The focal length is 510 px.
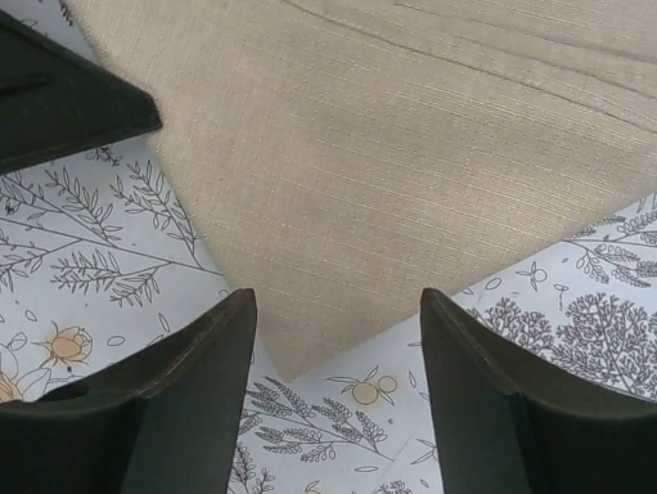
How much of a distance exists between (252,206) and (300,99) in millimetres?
48

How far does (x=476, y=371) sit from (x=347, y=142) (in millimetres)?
138

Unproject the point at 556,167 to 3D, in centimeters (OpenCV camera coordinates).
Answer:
(8.6, -3.0, 18.8)

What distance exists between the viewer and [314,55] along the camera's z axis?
0.200 m

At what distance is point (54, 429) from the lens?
0.154 ft

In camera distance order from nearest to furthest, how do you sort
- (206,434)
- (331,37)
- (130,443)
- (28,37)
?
1. (130,443)
2. (206,434)
3. (28,37)
4. (331,37)

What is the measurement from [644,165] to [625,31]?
5.6cm

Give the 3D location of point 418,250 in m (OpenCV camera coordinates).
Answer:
(0.036, 0.001, 0.200)

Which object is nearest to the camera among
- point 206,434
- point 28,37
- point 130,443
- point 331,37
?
point 130,443

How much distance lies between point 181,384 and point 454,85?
0.157 m

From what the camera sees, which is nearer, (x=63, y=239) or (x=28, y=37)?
(x=28, y=37)

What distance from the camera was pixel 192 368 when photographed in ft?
0.290

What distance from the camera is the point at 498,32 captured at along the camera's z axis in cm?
18.8

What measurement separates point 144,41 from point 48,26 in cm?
4.5

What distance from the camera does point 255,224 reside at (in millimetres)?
213

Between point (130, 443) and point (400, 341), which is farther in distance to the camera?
point (400, 341)

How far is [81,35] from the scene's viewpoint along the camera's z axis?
7.96 inches

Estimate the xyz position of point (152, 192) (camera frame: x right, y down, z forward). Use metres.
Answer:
(-0.075, -0.023, 0.215)

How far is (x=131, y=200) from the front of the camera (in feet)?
0.708

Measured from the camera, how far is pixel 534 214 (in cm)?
19.6

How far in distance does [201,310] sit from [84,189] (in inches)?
2.81

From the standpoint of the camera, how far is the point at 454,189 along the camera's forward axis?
0.205 metres

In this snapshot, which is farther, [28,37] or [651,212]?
[651,212]
